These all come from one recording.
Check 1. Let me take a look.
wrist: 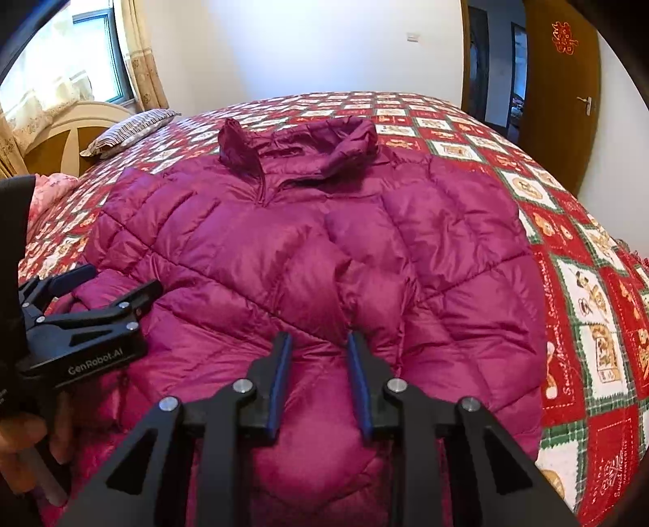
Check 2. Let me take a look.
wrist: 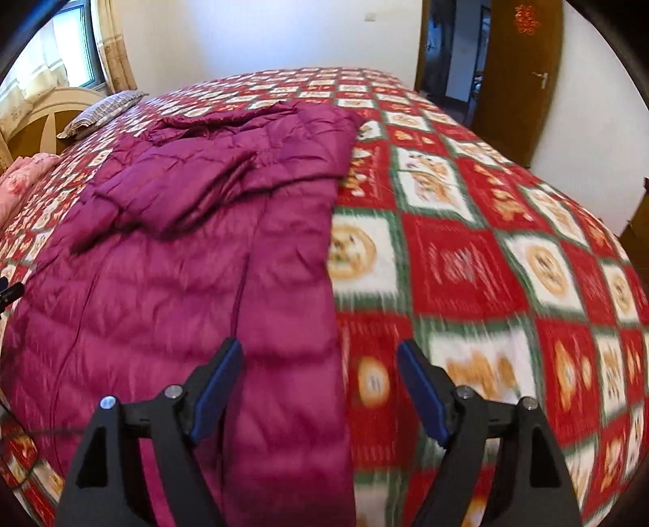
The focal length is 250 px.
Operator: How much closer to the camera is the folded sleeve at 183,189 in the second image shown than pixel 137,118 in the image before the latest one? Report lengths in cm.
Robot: 79.4cm
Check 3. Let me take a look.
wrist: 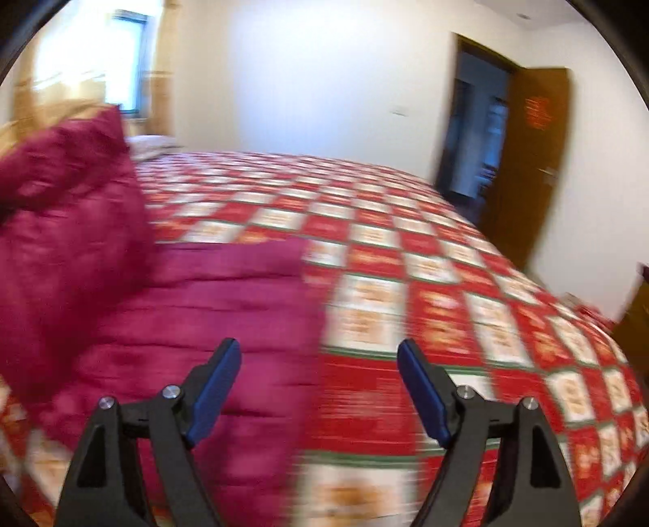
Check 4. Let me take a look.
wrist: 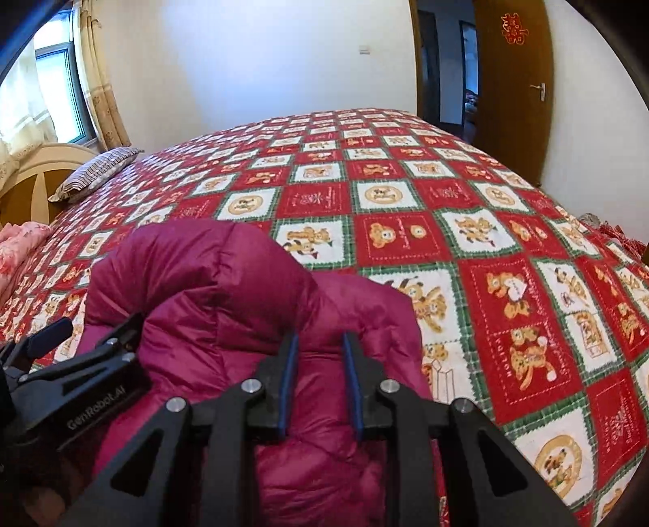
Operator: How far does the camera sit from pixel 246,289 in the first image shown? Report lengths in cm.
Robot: 12.7cm
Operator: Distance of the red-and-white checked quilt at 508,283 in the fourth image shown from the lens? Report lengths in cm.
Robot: 17.8cm
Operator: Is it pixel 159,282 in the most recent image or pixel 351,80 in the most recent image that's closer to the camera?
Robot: pixel 159,282 in the most recent image
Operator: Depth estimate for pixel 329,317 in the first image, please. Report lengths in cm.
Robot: 11.8cm
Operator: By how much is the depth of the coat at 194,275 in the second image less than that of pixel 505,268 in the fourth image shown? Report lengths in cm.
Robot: 3.5cm
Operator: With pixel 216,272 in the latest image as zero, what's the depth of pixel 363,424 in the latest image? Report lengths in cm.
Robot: -4.6cm
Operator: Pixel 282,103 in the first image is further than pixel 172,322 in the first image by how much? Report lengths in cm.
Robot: 68.6cm
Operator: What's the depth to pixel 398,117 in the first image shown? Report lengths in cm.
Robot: 48.1cm
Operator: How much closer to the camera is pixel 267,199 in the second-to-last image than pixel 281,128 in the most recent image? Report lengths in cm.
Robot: 22.6cm
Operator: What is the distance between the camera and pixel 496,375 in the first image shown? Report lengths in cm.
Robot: 8.3cm
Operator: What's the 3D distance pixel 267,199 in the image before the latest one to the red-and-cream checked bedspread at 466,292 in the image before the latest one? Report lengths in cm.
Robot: 47.5cm
